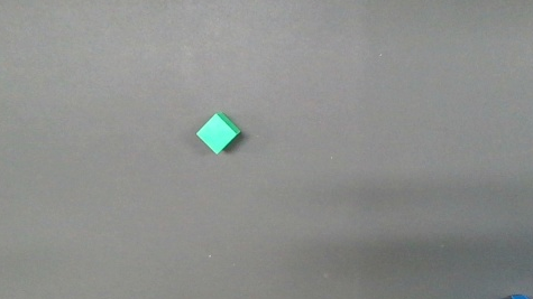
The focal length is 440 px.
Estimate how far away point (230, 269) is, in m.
0.599
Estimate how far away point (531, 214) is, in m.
0.547
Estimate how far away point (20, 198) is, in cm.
59.7
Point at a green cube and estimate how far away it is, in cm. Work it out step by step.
Pixel: (218, 132)
Endpoints: (206, 144), (230, 120)
Size in the image = sqrt((230 - 206)^2 + (144 - 120)^2) = 34 px
Actual size ≈ 4.1 cm
Distance from the camera = focal length * actual size / size in the image = 440 * 4.1 / 34 = 53.1 cm
